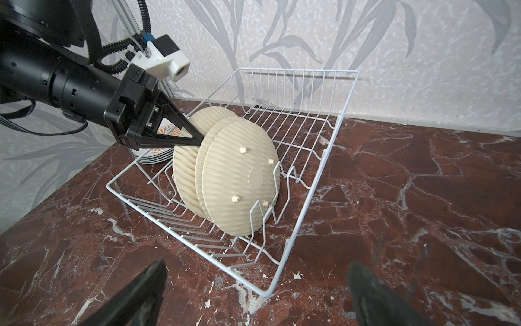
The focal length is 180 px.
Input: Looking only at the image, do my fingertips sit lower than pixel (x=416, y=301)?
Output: nope
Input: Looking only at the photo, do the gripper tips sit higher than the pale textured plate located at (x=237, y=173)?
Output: nope
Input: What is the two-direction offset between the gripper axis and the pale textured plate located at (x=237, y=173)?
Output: left by 1.1 inches, then down by 1.9 inches
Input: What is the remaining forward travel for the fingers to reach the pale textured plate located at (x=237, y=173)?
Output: ~7.1 inches
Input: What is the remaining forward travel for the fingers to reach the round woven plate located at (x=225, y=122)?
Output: ~8.9 inches
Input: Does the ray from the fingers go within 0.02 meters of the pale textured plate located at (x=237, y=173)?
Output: nope
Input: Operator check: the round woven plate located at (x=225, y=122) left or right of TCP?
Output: left
